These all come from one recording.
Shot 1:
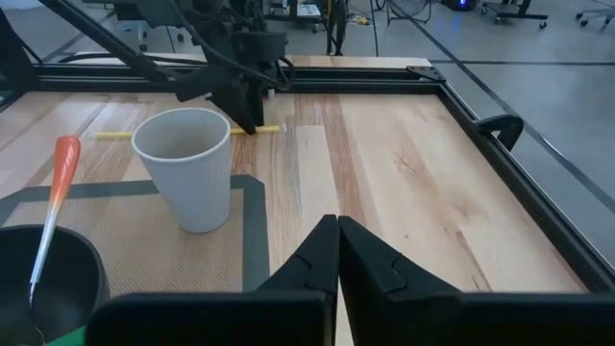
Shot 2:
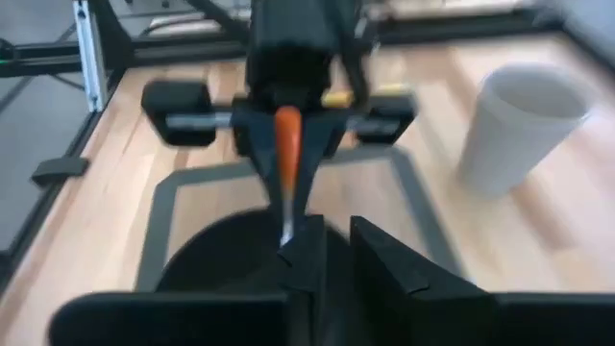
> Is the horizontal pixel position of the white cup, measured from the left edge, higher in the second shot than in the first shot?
yes
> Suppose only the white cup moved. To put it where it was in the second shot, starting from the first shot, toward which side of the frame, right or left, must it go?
right
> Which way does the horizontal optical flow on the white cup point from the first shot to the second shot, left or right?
right
